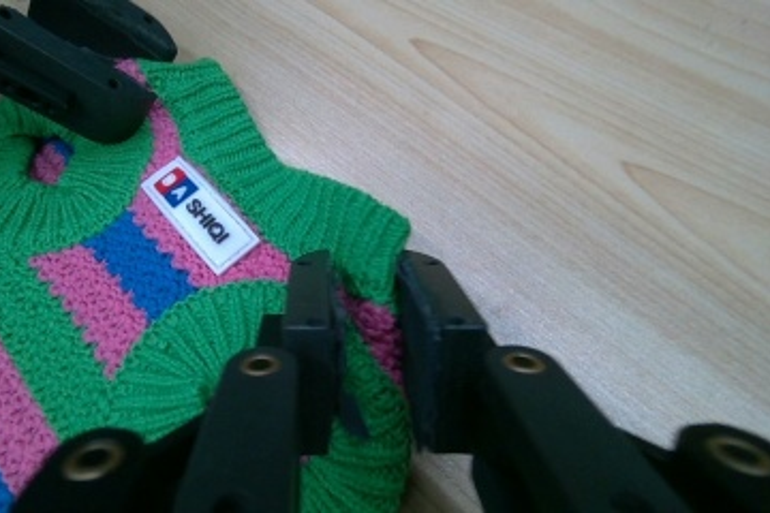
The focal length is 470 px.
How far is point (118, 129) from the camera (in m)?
0.124
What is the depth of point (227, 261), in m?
0.101
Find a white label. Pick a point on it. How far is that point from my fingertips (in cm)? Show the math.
Where the fingertips would meet: pixel (361, 283), depth ≈ 11.2 cm
White label: pixel (187, 199), depth ≈ 11.3 cm
Forward = object depth − fingertip depth = 11.3 − 11.2 = 0.1 cm
Right of the fingertips ≈ -4.2 cm
Down from the fingertips ≈ -2.0 cm
Straight-line distance = √(forward² + right² + down²) = √(0.1² + (-4.2)² + (-2.0)²) = 4.7 cm
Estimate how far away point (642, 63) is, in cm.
14.1
